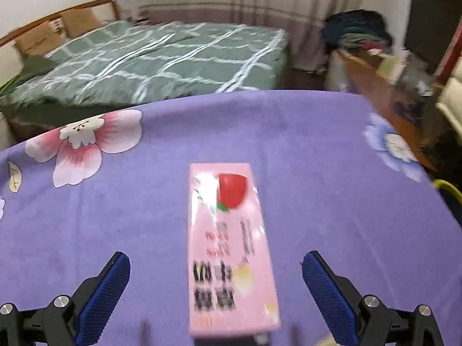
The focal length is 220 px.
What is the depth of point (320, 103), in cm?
29.3
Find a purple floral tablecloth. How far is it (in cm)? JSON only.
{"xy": [342, 210], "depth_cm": 19.3}
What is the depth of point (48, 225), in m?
0.175
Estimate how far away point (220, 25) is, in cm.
157.5
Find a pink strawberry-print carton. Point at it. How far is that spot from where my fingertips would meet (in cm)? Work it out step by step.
Where the fingertips would meet: pixel (212, 253), depth ≈ 13.1 cm
Pink strawberry-print carton: pixel (230, 246), depth ≈ 12.7 cm
Ahead = object depth - fingertip depth = 12.7 - 13.1 = -0.4 cm
Right of the fingertips ≈ 1.0 cm
Down from the fingertips ≈ -0.5 cm
Total distance = sqrt(ahead^2 + right^2 + down^2) = sqrt((-0.4)^2 + 1.0^2 + (-0.5)^2) = 1.2 cm
